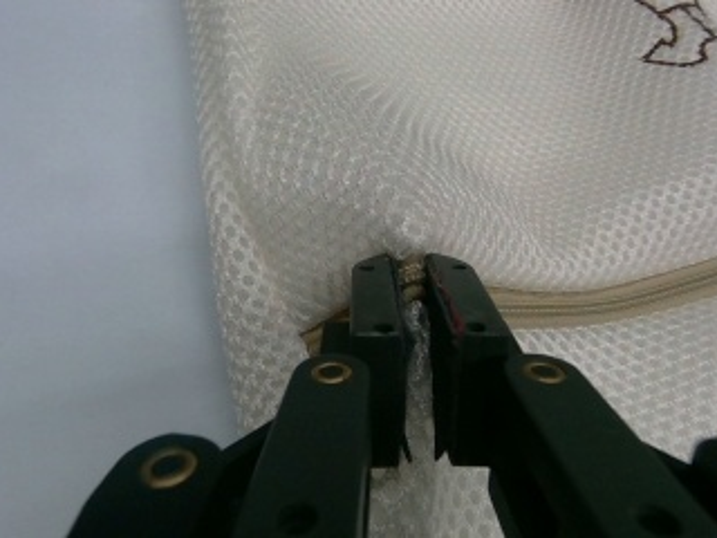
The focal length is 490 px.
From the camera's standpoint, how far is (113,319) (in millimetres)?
119

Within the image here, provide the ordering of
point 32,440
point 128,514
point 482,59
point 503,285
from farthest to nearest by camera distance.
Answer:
point 482,59
point 503,285
point 32,440
point 128,514

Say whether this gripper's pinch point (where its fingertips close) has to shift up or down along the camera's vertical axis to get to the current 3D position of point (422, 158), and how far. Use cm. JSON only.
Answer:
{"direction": "up", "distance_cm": 4.0}

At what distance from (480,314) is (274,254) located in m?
0.053

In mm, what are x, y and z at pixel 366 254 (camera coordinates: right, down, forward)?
(2, -4, 118)

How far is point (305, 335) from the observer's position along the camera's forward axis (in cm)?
10.9

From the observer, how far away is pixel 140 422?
110mm

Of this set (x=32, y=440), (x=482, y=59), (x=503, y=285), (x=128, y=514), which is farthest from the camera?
(x=482, y=59)

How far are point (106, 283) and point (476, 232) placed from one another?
3.90 inches

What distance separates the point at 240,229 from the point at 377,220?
0.032 m

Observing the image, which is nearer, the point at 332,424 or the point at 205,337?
the point at 332,424

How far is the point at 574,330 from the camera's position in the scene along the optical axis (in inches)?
5.62

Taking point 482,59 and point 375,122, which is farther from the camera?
point 482,59

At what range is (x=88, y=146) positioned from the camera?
0.461ft

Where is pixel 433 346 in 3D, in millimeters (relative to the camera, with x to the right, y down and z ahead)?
(15, 15, 95)

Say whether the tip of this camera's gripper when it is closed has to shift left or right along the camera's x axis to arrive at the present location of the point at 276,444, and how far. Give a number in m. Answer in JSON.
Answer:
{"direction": "left", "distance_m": 0.020}

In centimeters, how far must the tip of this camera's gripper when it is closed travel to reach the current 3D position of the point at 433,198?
3.3

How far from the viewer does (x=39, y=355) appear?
0.113m

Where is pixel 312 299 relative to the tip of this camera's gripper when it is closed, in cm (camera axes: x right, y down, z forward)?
(-2.1, 0.0, 0.1)

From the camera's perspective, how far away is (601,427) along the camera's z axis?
0.201 feet

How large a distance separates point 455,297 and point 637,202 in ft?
0.365

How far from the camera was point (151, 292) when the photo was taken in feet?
0.407

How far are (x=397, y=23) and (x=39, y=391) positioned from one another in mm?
174

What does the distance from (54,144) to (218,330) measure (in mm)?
83

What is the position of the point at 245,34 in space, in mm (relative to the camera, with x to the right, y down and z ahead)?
(-37, -76, 157)

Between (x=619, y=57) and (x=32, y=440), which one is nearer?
(x=32, y=440)

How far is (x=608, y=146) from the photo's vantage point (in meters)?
0.180
